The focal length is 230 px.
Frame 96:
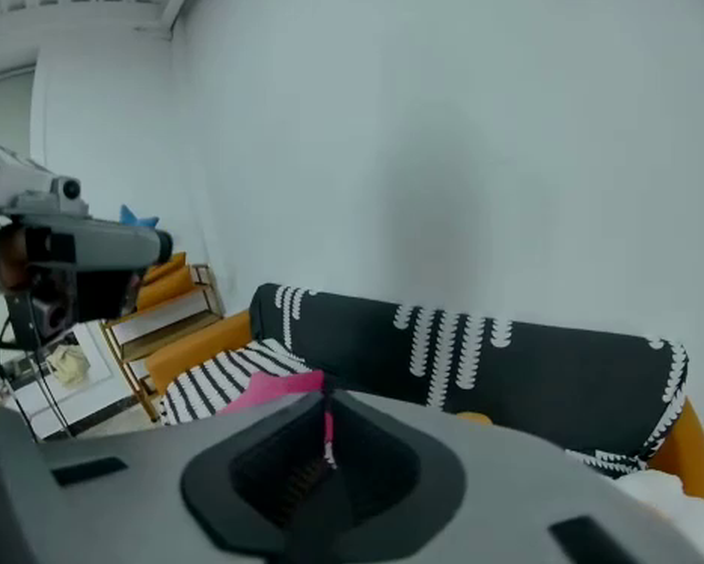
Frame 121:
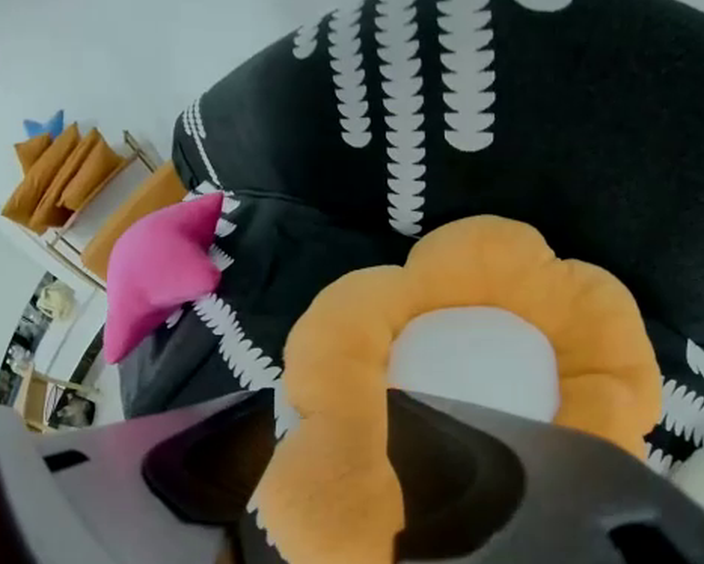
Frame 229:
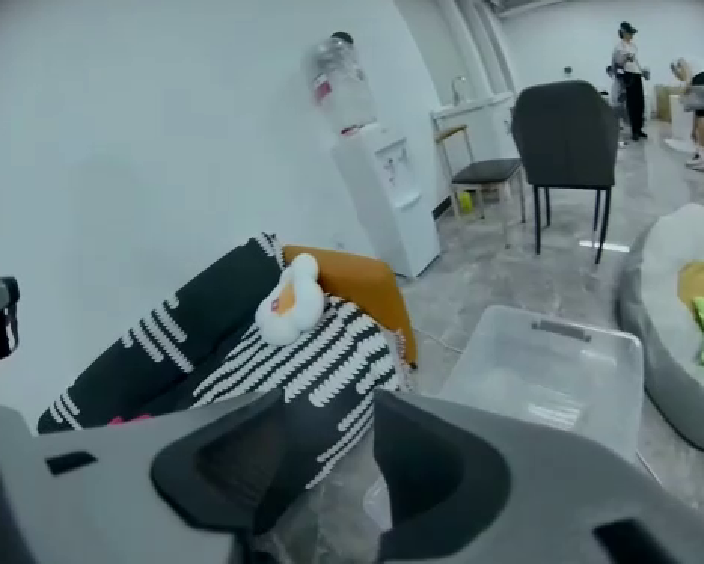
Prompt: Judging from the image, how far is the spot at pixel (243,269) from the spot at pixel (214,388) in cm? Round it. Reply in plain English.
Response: The Euclidean distance from the spot at pixel (243,269) to the spot at pixel (214,388) measures 50 cm.

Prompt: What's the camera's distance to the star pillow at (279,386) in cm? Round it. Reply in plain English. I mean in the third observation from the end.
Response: Seen from the camera, the star pillow at (279,386) lies at a depth of 62 cm.

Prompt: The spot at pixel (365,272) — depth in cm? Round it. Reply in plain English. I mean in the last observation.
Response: Measured from the camera, the spot at pixel (365,272) is 59 cm away.

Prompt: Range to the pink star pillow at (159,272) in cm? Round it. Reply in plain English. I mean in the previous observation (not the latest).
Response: The distance from the camera to the pink star pillow at (159,272) comes out to 27 cm.

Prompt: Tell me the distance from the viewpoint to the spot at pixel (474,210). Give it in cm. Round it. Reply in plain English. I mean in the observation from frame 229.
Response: The spot at pixel (474,210) lies at roughly 171 cm from the camera.

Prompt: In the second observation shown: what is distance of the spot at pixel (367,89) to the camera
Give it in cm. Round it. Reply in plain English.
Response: The distance between the lens and the spot at pixel (367,89) is 21 cm.

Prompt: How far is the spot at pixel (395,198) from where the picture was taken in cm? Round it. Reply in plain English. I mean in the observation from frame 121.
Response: Along the camera's viewing axis, the spot at pixel (395,198) is 28 cm out.

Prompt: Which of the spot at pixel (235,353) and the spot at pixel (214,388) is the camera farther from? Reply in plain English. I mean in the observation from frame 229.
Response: Comparing the spot at pixel (214,388) and the spot at pixel (235,353), the more distant object is the spot at pixel (235,353).

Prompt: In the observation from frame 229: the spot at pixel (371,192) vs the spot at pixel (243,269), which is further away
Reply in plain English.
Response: Of the spot at pixel (371,192) and the spot at pixel (243,269), the one with the larger depth is the spot at pixel (371,192).

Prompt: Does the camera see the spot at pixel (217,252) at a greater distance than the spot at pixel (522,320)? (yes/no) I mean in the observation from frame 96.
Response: yes

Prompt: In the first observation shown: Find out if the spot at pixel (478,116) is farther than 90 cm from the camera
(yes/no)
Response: no

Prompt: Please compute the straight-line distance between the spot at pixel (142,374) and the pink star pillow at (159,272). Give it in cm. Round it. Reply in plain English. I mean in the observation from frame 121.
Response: The estimated distance from the pink star pillow at (159,272) to the spot at pixel (142,374) is 19 cm.

